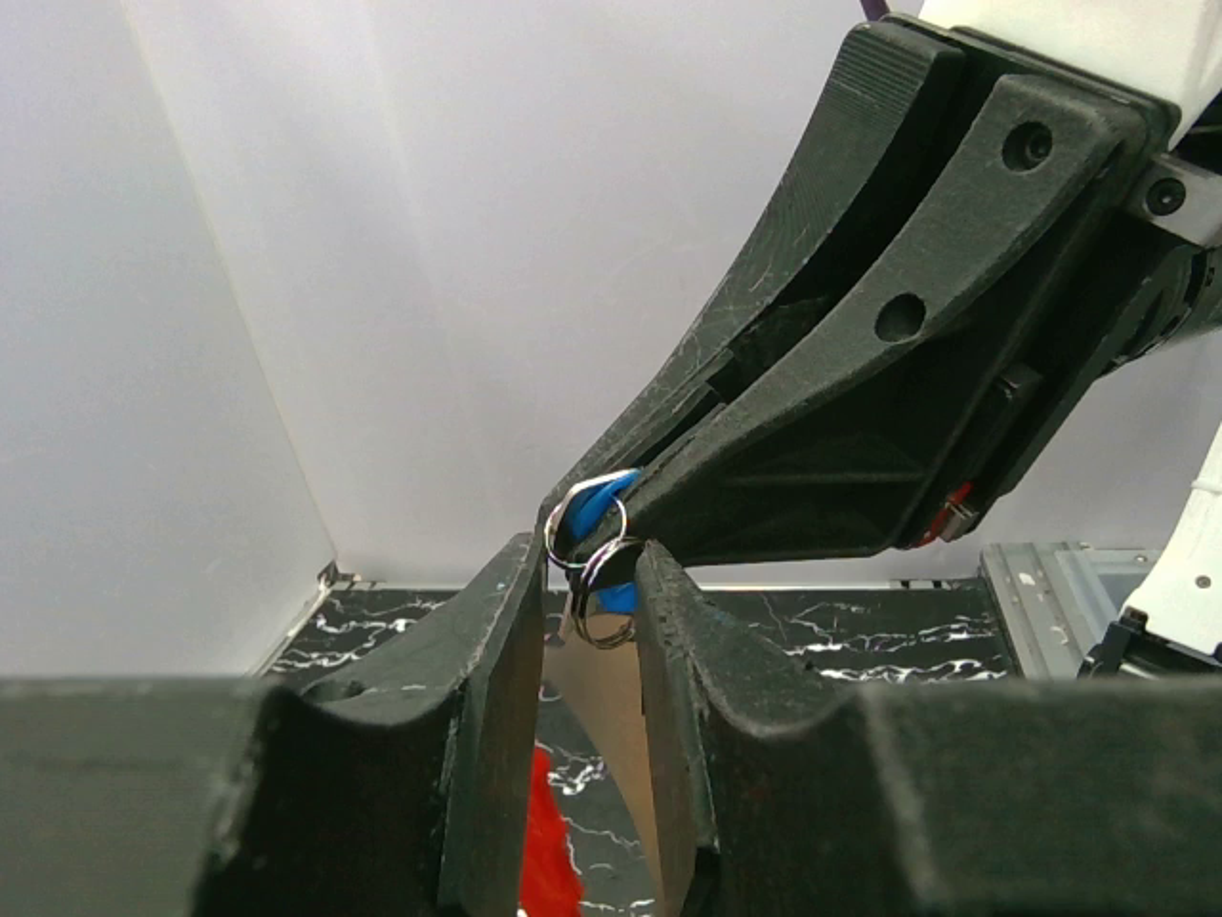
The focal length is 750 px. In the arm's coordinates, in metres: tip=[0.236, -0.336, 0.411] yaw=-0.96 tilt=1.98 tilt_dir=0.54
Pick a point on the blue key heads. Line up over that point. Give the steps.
Blue key heads: pixel (589, 512)
Going straight down, the gripper lands at: (587, 558)
Error right in the picture ≈ 0.002 m
Error up in the picture ≈ 0.005 m
Picture right, in the arm's axes = (cos(yaw), sin(yaw)) = (cos(-0.96), sin(-0.96)) = (0.574, -0.819)
Picture up, in the arm's axes = (-sin(yaw), cos(yaw)) = (0.819, 0.574)
Move = error right × picture right + error up × picture up = 0.002 × (0.574, -0.819) + 0.005 × (0.819, 0.574) = (0.005, 0.001) m
Goal = tip + move = (0.236, -0.336) + (0.005, 0.001) = (0.241, -0.335) m
Distance to move = √(0.005² + 0.001²) = 0.005 m
Already lined up (within 0.02 m)? 0.005 < 0.02, so yes
